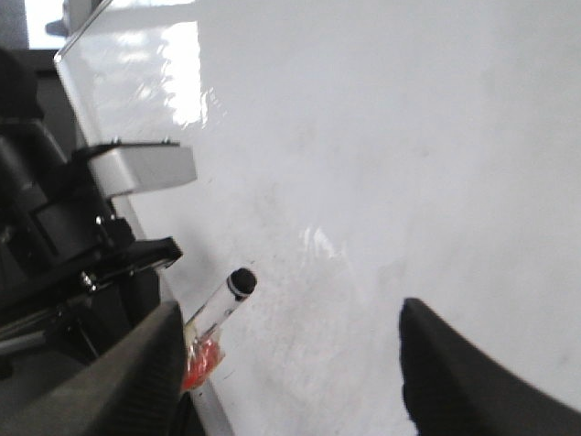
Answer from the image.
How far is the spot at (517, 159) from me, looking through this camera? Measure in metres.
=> 0.301 metres
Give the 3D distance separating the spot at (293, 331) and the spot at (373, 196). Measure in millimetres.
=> 121 millimetres
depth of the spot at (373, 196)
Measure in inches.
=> 13.8 inches
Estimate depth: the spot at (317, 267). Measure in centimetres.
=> 35.5 centimetres
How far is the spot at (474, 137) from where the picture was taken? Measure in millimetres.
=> 322 millimetres
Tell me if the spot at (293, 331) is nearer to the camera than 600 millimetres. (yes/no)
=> yes
